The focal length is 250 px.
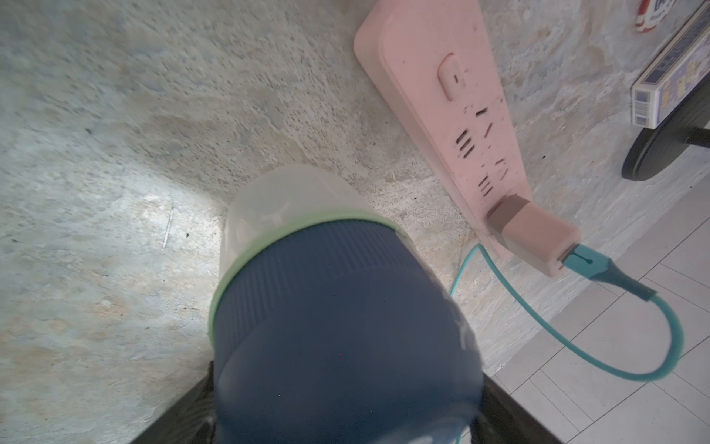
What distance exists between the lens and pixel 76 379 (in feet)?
0.47

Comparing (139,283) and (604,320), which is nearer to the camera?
(139,283)

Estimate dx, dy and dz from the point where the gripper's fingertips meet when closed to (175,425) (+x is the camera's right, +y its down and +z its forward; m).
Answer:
(-0.044, -0.003, -0.031)

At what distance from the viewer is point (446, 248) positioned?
0.768 ft

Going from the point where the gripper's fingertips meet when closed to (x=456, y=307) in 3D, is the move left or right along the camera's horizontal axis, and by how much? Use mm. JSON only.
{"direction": "right", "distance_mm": 35}

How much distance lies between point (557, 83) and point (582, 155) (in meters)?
0.11

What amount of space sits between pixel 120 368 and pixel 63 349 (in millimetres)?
31

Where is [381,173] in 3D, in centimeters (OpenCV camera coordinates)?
(2.3, -3.5, 15.6)

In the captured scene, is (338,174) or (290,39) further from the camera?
(338,174)

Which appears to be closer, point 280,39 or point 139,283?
point 280,39

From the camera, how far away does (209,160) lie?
11.2cm

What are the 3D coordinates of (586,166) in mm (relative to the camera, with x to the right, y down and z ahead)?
(258, -66, 263)

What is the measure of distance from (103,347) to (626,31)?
1.297 ft

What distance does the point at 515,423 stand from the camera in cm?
6.3

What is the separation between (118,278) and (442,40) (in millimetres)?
179

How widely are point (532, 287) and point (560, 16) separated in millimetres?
374

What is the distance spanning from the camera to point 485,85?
0.12m

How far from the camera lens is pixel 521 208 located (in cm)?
16.4

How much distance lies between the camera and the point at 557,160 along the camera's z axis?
23.4cm

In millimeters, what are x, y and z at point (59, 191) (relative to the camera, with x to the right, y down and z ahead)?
(-111, -15, 96)

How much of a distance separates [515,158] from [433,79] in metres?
0.09

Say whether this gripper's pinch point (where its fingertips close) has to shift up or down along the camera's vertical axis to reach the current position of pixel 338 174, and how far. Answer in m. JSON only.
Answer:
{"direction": "up", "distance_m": 0.082}

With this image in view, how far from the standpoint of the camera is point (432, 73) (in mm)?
106

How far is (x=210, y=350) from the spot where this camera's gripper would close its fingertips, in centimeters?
12.6

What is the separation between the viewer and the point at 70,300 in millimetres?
119

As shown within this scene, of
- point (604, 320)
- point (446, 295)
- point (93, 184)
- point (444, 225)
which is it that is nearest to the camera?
point (446, 295)

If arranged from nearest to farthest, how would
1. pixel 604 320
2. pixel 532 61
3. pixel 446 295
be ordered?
pixel 446 295 < pixel 532 61 < pixel 604 320
